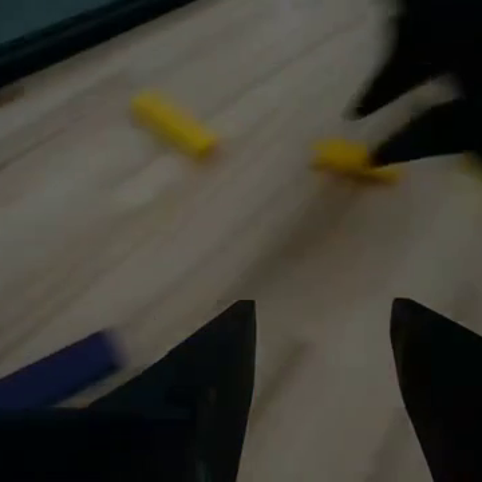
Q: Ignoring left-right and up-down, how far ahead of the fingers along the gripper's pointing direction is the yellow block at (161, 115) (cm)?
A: 27.0cm
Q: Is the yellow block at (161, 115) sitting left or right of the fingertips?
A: Left
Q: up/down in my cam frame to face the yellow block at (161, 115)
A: Up
